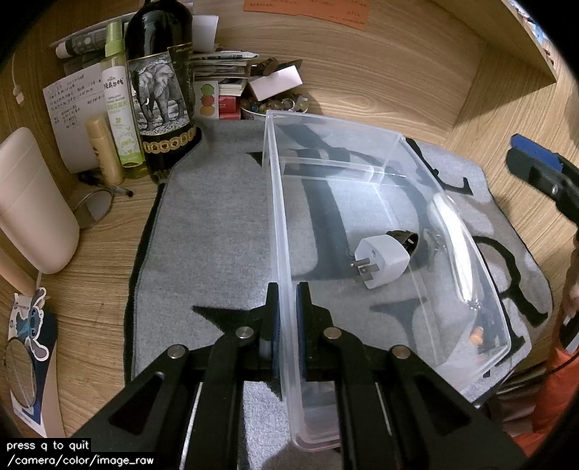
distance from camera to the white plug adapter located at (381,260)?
around 156 millimeters
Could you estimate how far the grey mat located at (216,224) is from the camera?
around 200 millimeters
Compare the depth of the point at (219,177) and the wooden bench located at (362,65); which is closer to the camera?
the point at (219,177)
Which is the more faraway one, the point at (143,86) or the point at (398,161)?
the point at (398,161)
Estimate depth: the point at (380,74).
around 320 millimeters
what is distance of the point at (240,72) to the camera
around 215 millimeters
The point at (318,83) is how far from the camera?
around 332 millimeters
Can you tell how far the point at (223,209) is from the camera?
around 212 millimeters
